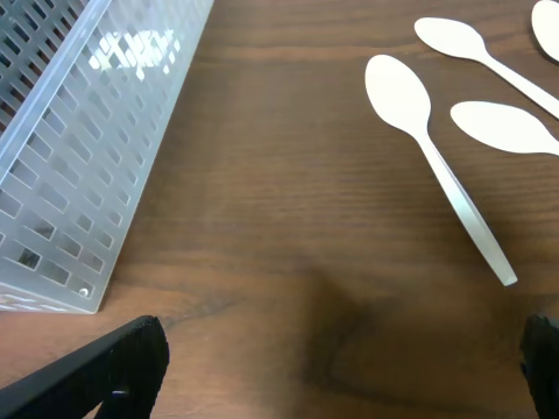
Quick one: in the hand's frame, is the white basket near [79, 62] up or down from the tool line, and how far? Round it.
Offset is 6 cm up.
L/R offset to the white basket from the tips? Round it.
Roughly 12 cm left for the white basket.
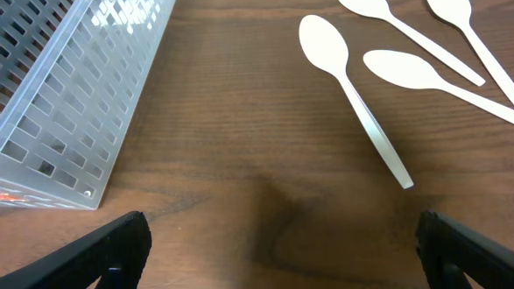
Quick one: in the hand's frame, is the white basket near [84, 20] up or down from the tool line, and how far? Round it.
Offset is 6 cm up.
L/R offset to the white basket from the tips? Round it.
Roughly 12 cm left for the white basket.
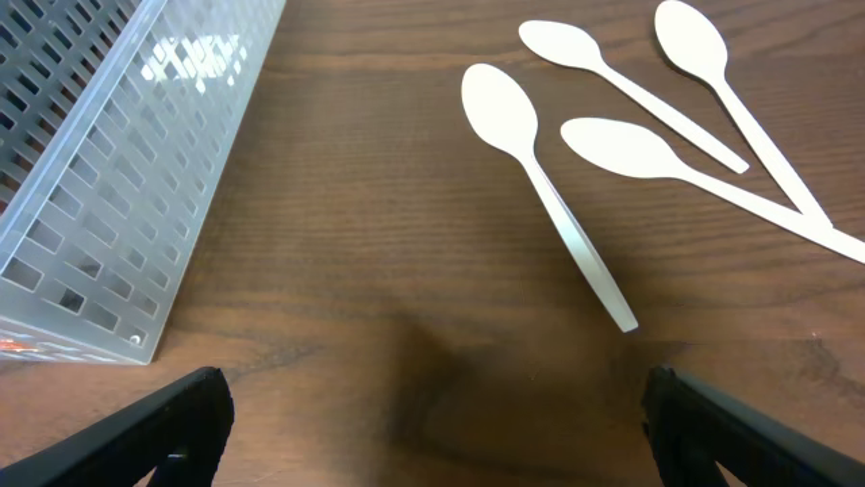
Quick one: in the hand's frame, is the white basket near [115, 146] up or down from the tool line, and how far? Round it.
Offset is 3 cm up.
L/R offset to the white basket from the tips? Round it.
Roughly 12 cm left for the white basket.
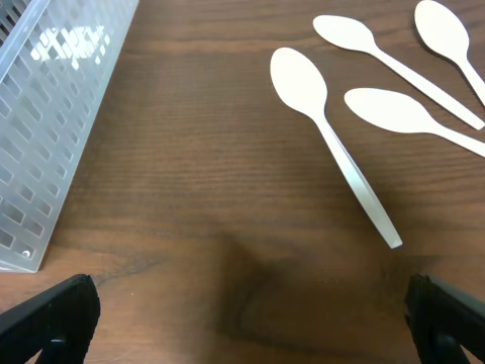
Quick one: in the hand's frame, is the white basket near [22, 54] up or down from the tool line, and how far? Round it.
Offset is 6 cm up.
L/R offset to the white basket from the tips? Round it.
Roughly 12 cm left for the white basket.
